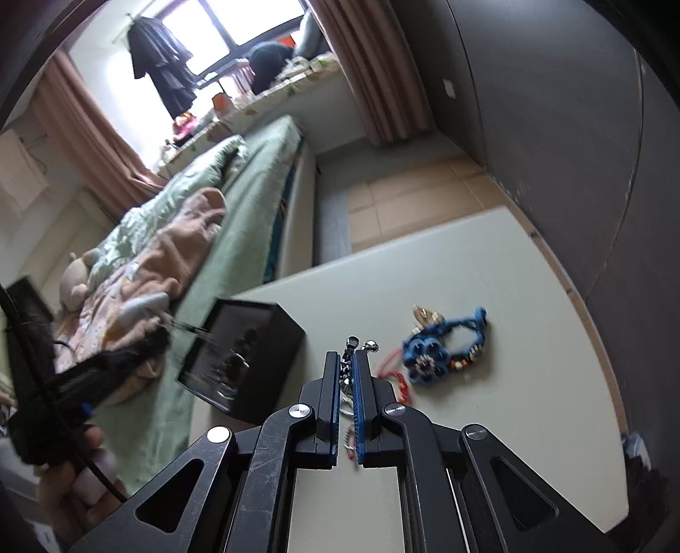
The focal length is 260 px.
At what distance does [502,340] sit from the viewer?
187 mm

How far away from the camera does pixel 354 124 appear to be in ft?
4.634

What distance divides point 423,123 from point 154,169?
199.9cm

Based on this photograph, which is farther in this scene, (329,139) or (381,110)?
(329,139)

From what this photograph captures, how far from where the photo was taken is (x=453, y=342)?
0.208 m

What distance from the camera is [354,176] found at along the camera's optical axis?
4.461 ft

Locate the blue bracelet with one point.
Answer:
(438,346)

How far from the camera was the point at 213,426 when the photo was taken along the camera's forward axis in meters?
0.248

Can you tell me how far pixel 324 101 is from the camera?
1.276 m

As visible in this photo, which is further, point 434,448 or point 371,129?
point 371,129

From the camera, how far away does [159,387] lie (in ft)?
1.061

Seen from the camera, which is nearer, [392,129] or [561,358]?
[561,358]

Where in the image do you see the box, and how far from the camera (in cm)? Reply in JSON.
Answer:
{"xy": [251, 357], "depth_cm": 21.1}

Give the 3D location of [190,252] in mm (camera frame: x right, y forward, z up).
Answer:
(-322, 480, 84)

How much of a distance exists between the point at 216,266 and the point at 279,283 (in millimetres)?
199

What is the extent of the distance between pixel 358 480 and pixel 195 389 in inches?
7.74

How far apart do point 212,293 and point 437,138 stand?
1.523 m

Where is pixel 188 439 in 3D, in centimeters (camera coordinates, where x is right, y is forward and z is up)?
(-19.6, 25.0, -18.4)

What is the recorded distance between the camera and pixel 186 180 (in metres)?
0.751
